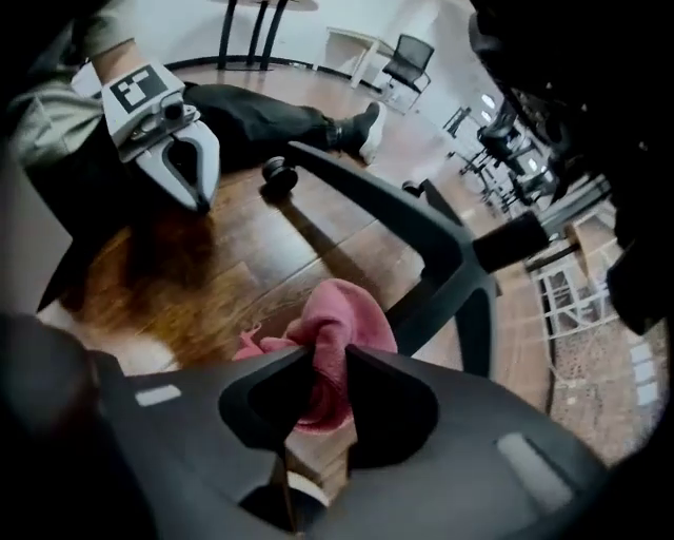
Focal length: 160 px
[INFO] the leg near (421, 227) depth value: 18.5 centimeters
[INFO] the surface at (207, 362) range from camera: 16.0 centimeters
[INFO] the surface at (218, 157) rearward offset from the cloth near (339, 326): 3.2 centimeters
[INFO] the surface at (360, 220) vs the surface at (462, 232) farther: the surface at (360, 220)
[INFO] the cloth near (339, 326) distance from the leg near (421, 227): 16.2 centimeters
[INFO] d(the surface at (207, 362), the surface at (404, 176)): 77.3 centimeters
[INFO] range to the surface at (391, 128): 88.6 centimeters
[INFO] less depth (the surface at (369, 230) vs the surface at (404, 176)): the surface at (369, 230)
